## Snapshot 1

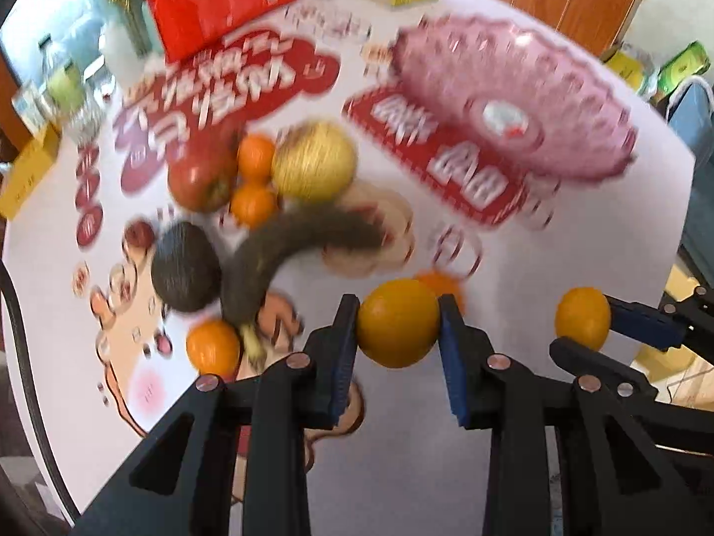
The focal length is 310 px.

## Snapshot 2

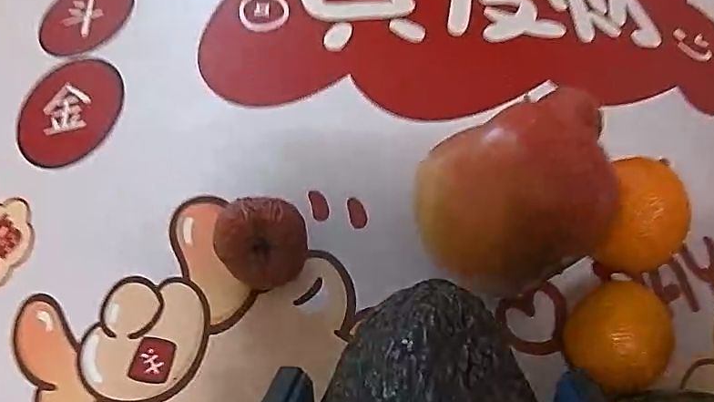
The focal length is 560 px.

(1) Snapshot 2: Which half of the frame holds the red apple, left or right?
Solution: right
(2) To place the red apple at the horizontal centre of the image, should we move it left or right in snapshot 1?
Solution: right
